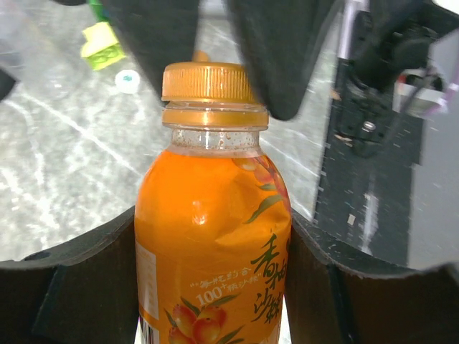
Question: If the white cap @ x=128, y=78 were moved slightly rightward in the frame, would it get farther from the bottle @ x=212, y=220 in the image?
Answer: no

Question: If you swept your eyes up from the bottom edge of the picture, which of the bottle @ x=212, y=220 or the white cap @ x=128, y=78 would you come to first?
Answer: the bottle

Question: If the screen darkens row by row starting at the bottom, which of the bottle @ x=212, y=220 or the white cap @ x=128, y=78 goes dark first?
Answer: the bottle

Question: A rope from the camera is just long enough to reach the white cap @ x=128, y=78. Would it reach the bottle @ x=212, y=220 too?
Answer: yes

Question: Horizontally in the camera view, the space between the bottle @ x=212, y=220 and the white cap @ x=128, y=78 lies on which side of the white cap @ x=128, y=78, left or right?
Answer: right

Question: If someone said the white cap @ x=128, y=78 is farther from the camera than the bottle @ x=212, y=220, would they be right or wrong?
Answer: right

